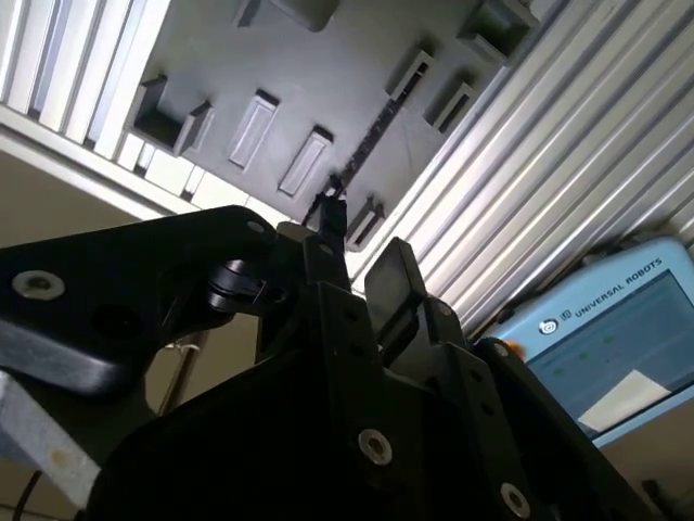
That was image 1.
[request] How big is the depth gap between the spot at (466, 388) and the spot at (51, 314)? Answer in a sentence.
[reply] The spot at (466, 388) is 22 mm farther back.
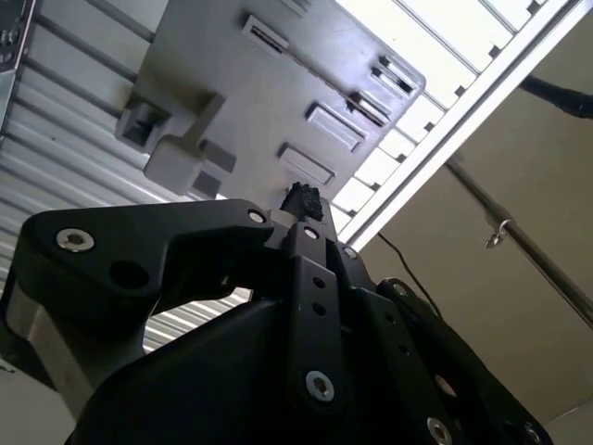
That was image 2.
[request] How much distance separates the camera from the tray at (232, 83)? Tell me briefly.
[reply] About 324 mm.
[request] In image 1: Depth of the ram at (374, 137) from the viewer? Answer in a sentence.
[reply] That's 321 mm.
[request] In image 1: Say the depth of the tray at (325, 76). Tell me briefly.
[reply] About 299 mm.
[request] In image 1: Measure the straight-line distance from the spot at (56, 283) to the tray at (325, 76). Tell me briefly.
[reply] 269 mm
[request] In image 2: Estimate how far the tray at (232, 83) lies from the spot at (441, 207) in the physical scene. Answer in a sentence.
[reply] The distance is about 1145 mm.
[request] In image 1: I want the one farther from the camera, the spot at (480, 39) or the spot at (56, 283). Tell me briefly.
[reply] The spot at (480, 39), by depth.
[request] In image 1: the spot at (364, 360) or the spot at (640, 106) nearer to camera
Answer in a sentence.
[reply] The spot at (364, 360) is in front.
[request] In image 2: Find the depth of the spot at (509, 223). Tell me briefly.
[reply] Roughly 503 mm.
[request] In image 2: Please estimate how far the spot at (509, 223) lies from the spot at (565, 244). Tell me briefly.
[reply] Approximately 1197 mm.
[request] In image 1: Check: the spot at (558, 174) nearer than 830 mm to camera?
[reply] Yes
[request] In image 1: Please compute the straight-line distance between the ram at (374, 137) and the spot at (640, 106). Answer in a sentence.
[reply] They're about 203 mm apart.
